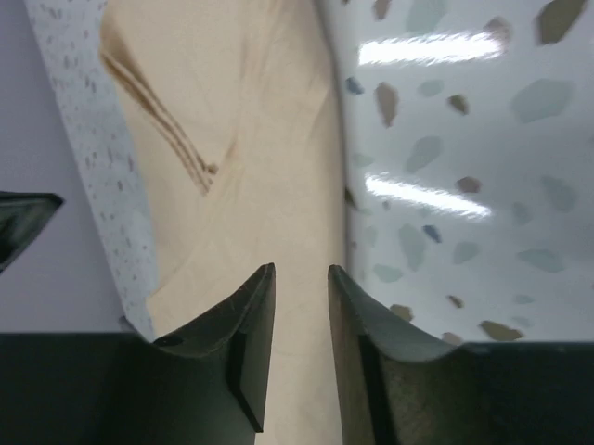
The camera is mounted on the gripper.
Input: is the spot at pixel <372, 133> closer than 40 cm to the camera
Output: Yes.
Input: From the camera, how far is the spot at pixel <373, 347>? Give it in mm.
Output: 66 mm.
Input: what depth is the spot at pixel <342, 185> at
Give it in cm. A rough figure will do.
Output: 21 cm.
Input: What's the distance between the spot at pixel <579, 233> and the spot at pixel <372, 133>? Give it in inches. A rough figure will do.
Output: 4 in.
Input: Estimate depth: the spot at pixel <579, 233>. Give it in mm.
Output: 137 mm.
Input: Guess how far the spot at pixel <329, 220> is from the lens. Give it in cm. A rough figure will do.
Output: 23 cm.
